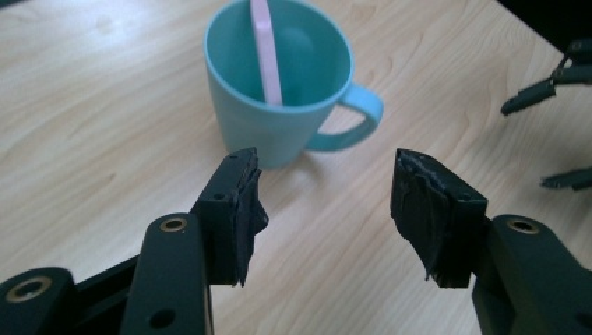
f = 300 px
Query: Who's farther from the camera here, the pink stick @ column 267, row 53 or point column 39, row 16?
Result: point column 39, row 16
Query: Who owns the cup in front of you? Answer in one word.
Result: Unknown
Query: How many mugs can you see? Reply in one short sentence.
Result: I can see one mug.
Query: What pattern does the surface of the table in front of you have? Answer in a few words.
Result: Light wood grain
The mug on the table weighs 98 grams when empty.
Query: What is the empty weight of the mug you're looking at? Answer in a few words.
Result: 98 grams
